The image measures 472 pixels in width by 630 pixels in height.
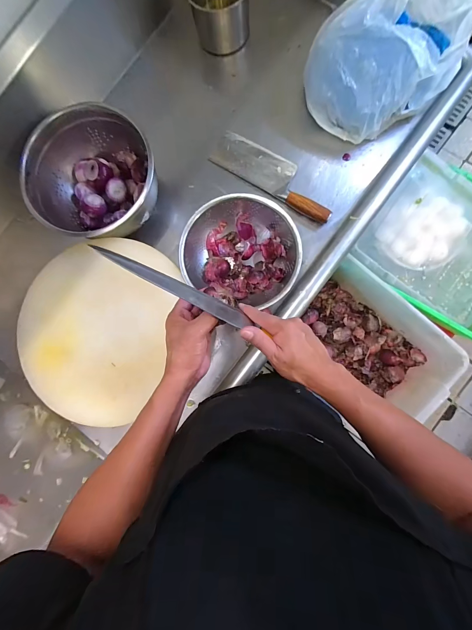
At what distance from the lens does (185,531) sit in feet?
0.650

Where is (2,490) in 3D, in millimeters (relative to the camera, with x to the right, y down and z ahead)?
(-544, 408, 647)

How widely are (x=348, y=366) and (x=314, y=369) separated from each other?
49.2 centimetres

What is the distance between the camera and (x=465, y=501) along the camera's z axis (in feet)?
0.890

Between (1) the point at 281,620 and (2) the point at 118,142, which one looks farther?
(2) the point at 118,142

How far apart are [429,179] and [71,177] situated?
2.854 ft

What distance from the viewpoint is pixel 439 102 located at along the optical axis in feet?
1.913

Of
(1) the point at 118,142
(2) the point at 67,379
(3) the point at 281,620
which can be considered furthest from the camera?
(1) the point at 118,142

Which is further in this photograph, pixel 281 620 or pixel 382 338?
pixel 382 338

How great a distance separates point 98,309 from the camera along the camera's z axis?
560 millimetres

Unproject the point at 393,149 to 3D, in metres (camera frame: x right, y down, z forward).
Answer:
(0.342, -0.360, 0.602)

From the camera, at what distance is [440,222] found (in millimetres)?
736

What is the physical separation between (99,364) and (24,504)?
39.9 cm

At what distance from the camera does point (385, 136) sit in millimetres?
618

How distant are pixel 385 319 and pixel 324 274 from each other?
346 millimetres

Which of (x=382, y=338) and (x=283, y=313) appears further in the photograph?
(x=382, y=338)

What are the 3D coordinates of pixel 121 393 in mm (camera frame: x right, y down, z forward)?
(-229, 156, 555)

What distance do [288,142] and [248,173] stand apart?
124mm

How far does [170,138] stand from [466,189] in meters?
0.804

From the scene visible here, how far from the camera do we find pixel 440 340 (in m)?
0.660

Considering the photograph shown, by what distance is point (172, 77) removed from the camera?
72.0 cm

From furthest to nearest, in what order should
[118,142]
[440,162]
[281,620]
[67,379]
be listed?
[440,162], [118,142], [67,379], [281,620]

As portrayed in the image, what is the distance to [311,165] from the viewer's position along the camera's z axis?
616mm
